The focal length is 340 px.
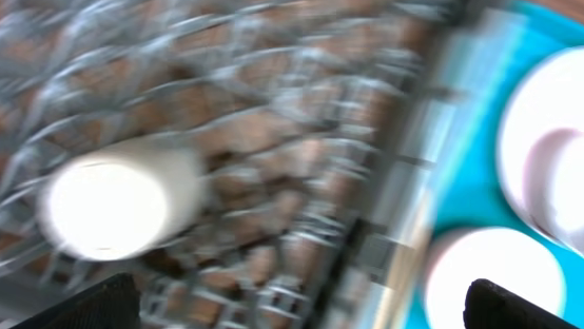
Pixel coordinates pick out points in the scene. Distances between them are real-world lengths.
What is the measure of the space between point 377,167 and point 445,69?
0.295 feet

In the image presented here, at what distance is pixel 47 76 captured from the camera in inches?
10.37

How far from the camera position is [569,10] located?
1.052ft

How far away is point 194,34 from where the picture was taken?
10.77 inches

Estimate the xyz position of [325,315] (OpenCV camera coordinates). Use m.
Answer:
(0.026, 0.118, 0.263)

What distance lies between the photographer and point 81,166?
172 millimetres

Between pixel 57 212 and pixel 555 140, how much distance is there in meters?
0.402

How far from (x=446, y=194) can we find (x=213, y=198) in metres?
0.215

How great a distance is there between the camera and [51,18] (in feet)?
0.840

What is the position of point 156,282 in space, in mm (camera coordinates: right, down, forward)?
(-112, 97, 285)

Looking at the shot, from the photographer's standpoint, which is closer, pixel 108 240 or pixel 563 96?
pixel 108 240

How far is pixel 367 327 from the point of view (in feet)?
0.712

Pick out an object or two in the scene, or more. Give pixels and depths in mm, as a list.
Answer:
- grey dishwasher rack (283, 107): 285 mm
- white cup (108, 197): 174 mm

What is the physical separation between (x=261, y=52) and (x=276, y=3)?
42mm

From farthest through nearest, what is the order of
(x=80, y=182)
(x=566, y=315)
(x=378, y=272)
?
(x=566, y=315), (x=378, y=272), (x=80, y=182)

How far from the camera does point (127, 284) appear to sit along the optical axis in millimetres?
91

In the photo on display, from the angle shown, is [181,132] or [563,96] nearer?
[181,132]

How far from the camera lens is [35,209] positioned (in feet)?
0.886
